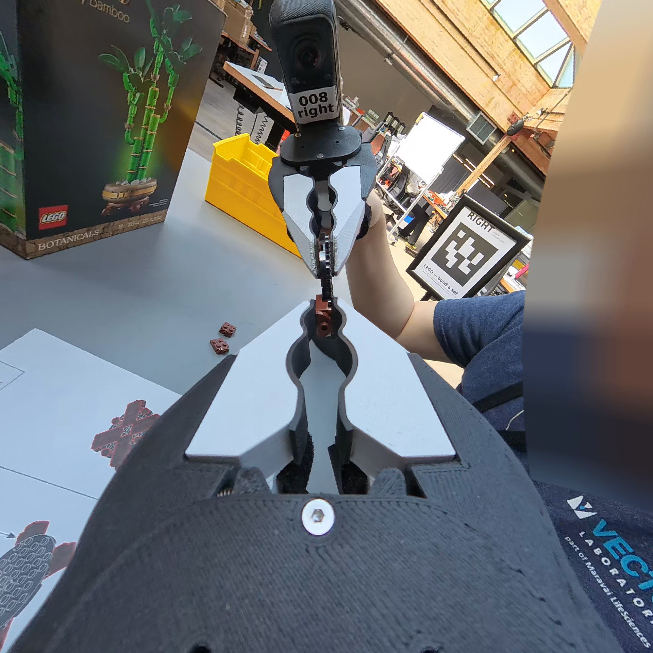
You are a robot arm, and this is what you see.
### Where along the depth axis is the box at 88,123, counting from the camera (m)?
~0.234 m

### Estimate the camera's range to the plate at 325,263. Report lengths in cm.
~15.1 cm

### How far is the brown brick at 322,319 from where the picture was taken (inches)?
~5.4 in

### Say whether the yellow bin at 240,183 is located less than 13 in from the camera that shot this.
No

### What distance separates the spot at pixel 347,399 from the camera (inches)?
~3.1 in

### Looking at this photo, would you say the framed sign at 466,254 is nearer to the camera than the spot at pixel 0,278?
No

